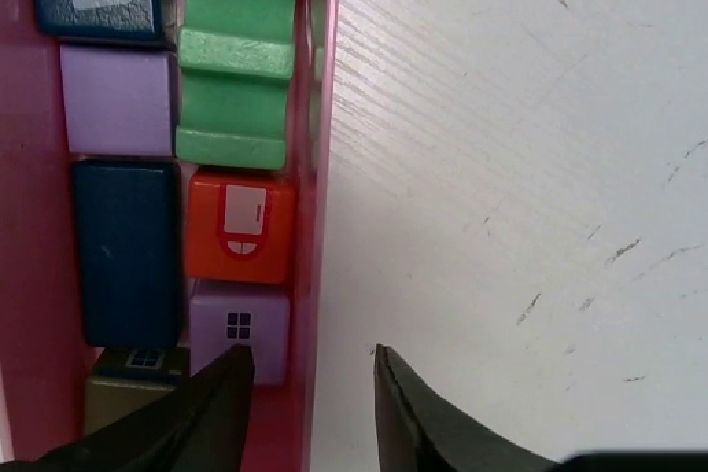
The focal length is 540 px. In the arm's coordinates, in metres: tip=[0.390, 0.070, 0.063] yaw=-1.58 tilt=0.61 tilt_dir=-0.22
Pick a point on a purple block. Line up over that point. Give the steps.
Purple block: pixel (239, 328)
Going straight down, the gripper lands at: (312, 357)
Offset right in the picture: about -0.020 m
Offset up in the picture: about 0.003 m
Picture right, in the arm's axes = (cos(yaw), sin(yaw)) = (cos(-1.58), sin(-1.58)) = (-0.009, -1.000)
Picture up, in the arm's axes = (-sin(yaw), cos(yaw)) = (1.000, -0.009)
Move = offset right * picture right + offset up * picture up = -0.020 * (-0.009, -1.000) + 0.003 * (1.000, -0.009) = (0.003, 0.020) m
Target = tip + move = (0.390, 0.070) + (0.003, 0.020) = (0.393, 0.090) m
Length of the move = sqrt(0.003^2 + 0.020^2) = 0.02022 m
Lined up to begin with (within 0.02 m)? 0.02022 >= 0.02, so no
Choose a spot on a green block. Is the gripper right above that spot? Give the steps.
Green block: pixel (236, 63)
Going straight down, the gripper lands at: (312, 357)
Offset right in the picture: about -0.018 m
Offset up in the picture: about 0.077 m
Picture right, in the arm's axes = (cos(yaw), sin(yaw)) = (cos(-1.58), sin(-1.58)) = (-0.009, -1.000)
Picture up, in the arm's axes = (-sin(yaw), cos(yaw)) = (1.000, -0.009)
Move = offset right * picture right + offset up * picture up = -0.018 * (-0.009, -1.000) + 0.077 * (1.000, -0.009) = (0.077, 0.017) m
Target = tip + move = (0.390, 0.070) + (0.077, 0.017) = (0.467, 0.087) m
Length of the move = sqrt(0.077^2 + 0.017^2) = 0.079 m
Lined up (within 0.02 m)? 0.079 >= 0.02, so no
